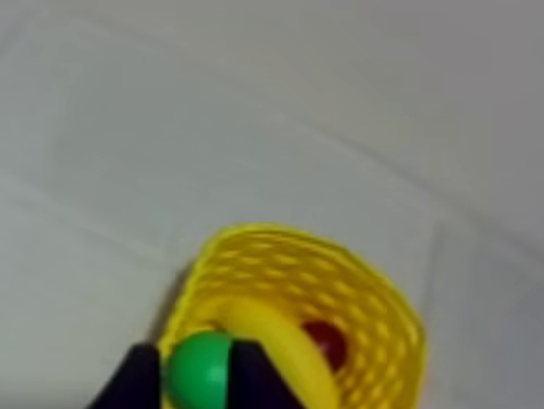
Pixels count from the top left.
Q: Estimate how far pixel (x=27, y=315) lies from the basket near (x=376, y=318) in the physical scene. (Unit: millimetres) No need to be exact.
A: Pixel (x=27, y=315) lies at a distance from the basket near (x=376, y=318) of about 253 millimetres.
Q: Estimate how far pixel (x=348, y=237) lies from pixel (x=369, y=118) in the physical scene. (Unit: millimetres) No need to be exact.
A: Pixel (x=348, y=237) lies at a distance from pixel (x=369, y=118) of about 113 millimetres.
Q: Estimate how far pixel (x=445, y=310) lies from pixel (x=447, y=181) in the physical scene. (Unit: millimetres) No need to be exact.
A: Pixel (x=445, y=310) lies at a distance from pixel (x=447, y=181) of about 127 millimetres.
Q: Estimate how far pixel (x=169, y=207) lies from pixel (x=425, y=161) in the physical scene. (Unit: millimetres) No need to be exact.
A: Pixel (x=169, y=207) lies at a distance from pixel (x=425, y=161) of about 252 millimetres.
Q: Which sits closer to the camera, pixel (x=348, y=237) or the basket near (x=376, y=318), in this frame?
A: Checking pixel (x=348, y=237) against the basket near (x=376, y=318), the one with less depth is the basket near (x=376, y=318).
Q: What's the camera depth reading for pixel (x=27, y=315), in millimetres? No need to be exact.
A: The estimated depth of pixel (x=27, y=315) from the camera is 433 millimetres.
